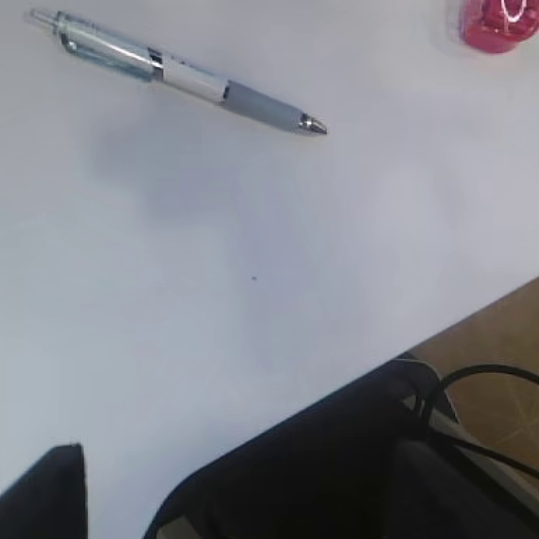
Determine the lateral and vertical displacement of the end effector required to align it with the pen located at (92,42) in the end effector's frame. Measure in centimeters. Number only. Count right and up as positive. -6.6, +7.5
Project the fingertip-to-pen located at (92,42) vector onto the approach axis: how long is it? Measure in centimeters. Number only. 24.3
